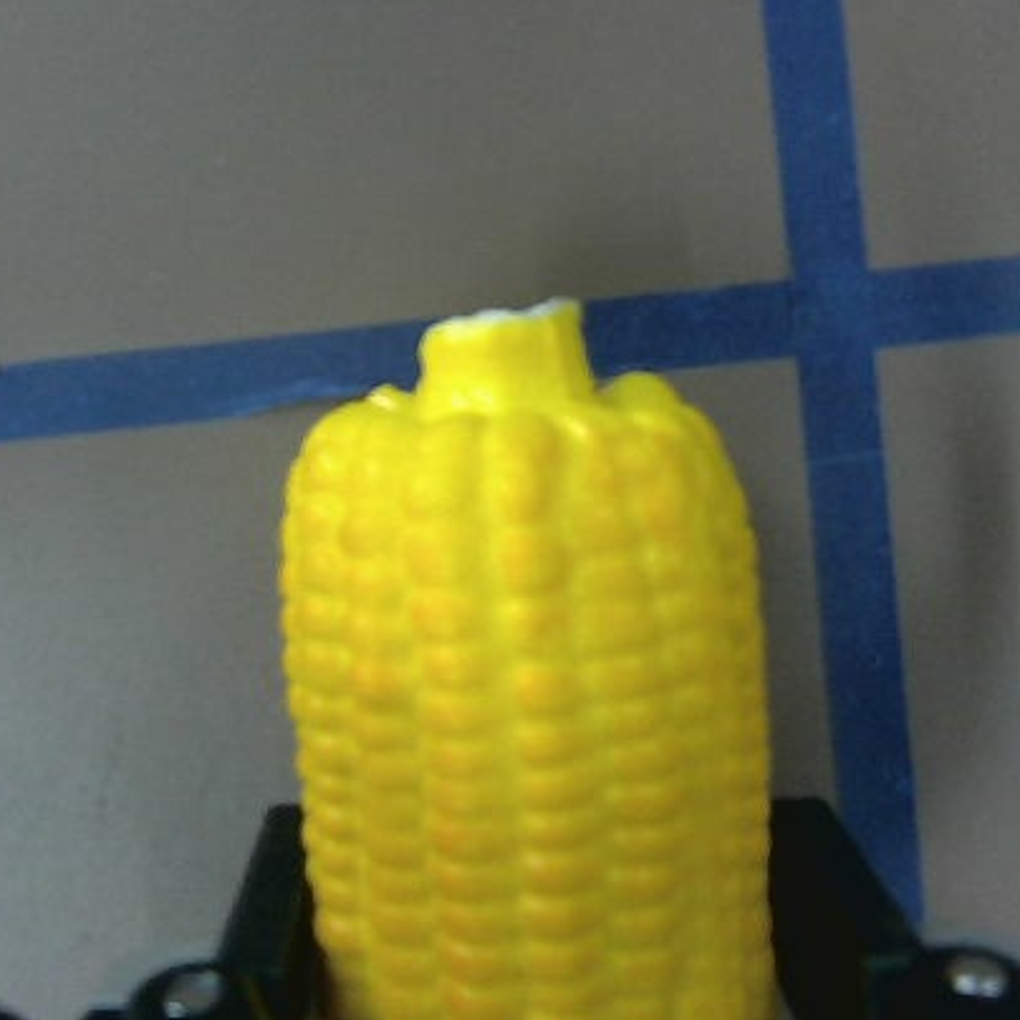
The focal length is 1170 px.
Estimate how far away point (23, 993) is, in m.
0.160
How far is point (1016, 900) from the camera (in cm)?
15.7
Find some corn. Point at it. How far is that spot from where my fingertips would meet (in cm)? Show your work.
Where the fingertips would meet: at (544, 862), depth ≈ 16.0 cm
Corn: at (528, 682), depth ≈ 11.0 cm
Ahead = object depth - fingertip depth = 11.0 - 16.0 = -5.0 cm
Right of the fingertips ≈ -0.5 cm
Down from the fingertips ≈ -3.5 cm
Distance = √(ahead² + right² + down²) = √((-5.0)² + (-0.5)² + (-3.5)²) = 6.1 cm
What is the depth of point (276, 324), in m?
0.152
